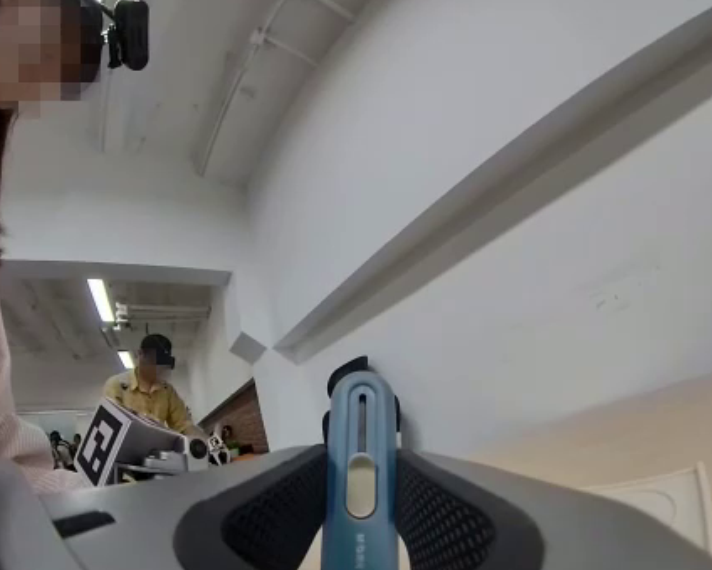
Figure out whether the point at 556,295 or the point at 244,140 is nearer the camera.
the point at 556,295
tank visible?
no
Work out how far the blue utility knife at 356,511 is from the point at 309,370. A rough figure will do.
around 1.5 metres
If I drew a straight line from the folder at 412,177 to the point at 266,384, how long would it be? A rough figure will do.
I can't spot any folder.
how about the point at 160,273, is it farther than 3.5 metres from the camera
no
